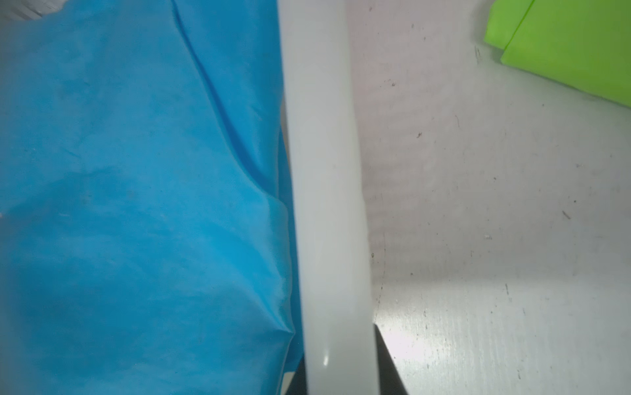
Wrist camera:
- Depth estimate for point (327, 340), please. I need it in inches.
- Roughly 2.8in
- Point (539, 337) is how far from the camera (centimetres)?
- Roughly 13.0cm
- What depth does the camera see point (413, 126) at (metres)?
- Roughly 0.150m
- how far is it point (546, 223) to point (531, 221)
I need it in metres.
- Roughly 0.007m
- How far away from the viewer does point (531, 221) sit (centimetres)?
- Roughly 13.1cm
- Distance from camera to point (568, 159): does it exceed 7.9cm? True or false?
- True
